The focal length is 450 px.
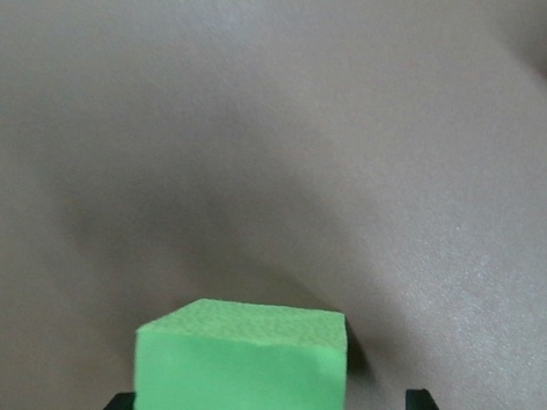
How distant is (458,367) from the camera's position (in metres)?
0.17

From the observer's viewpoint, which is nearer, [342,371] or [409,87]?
[342,371]

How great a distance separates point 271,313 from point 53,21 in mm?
153

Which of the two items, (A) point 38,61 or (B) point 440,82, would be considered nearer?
(B) point 440,82

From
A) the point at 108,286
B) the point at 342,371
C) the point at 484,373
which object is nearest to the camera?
the point at 342,371

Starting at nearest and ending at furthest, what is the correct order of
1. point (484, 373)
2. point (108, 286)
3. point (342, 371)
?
point (342, 371), point (484, 373), point (108, 286)

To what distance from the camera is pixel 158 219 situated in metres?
0.19

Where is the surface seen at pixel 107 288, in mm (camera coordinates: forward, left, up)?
(191, 69, -35)

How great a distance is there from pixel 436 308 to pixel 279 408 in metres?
0.08

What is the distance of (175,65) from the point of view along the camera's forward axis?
191mm

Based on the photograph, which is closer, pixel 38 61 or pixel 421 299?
pixel 421 299

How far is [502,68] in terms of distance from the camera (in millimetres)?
172

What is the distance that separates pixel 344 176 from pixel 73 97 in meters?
0.12

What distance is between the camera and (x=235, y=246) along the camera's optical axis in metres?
0.18

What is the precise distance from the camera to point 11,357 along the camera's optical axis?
0.20 m

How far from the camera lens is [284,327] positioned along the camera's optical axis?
0.14m

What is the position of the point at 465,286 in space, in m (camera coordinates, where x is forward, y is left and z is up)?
(0.170, -0.075, -0.032)

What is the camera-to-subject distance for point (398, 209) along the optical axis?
0.17 metres

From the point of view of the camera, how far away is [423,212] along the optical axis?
17.4cm

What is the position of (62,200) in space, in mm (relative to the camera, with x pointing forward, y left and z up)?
(195, 89, 1)

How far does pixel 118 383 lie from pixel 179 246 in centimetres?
6.4

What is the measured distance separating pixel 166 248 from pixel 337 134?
0.08m

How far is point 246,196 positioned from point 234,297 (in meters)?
0.04
